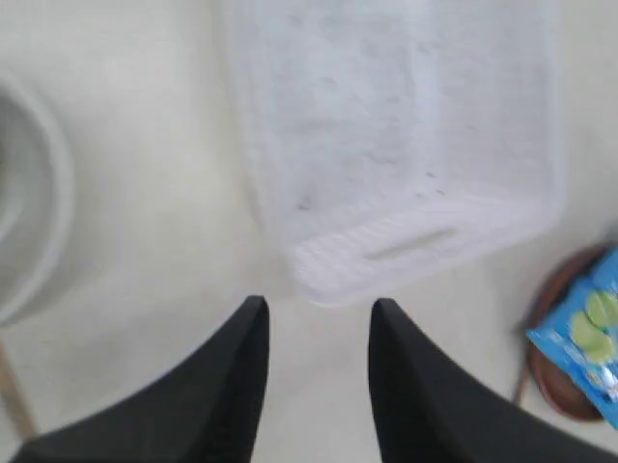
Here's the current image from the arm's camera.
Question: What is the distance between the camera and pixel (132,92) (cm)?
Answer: Roughly 25cm.

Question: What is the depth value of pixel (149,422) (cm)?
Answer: Roughly 6cm.

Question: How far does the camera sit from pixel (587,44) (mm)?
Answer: Roughly 346mm.

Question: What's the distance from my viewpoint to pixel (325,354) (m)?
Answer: Roughly 0.31m.

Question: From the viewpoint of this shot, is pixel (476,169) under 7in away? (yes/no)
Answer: No.

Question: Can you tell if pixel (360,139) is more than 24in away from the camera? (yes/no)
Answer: No.

